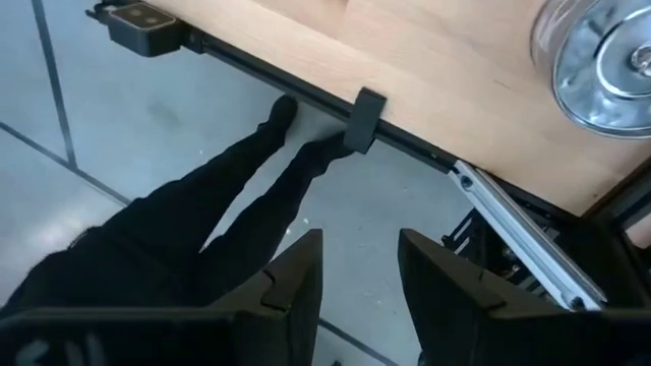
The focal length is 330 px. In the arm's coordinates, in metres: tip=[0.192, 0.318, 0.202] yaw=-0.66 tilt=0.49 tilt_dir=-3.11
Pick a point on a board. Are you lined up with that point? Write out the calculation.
Board: pixel (434, 52)
Going straight down, the gripper lands at: (440, 58)
Offset right in the image ≈ -0.006 m
Offset up in the image ≈ 0.004 m
Image right, in the arm's axes = (cos(yaw), sin(yaw)) = (cos(-0.66), sin(-0.66)) = (0.790, -0.613)
Image up, in the arm's axes = (-sin(yaw), cos(yaw)) = (0.613, 0.790)
Move = offset right * image right + offset up * image up = -0.006 * (0.790, -0.613) + 0.004 * (0.613, 0.790) = (-0.002, 0.007) m
New position = tip + move = (0.192, 0.318) + (-0.002, 0.007) = (0.190, 0.325) m
Length of the move = sqrt((-0.002)^2 + 0.007^2) = 0.007 m
Lined up (within 0.02 m)? 0.007 < 0.02, so yes
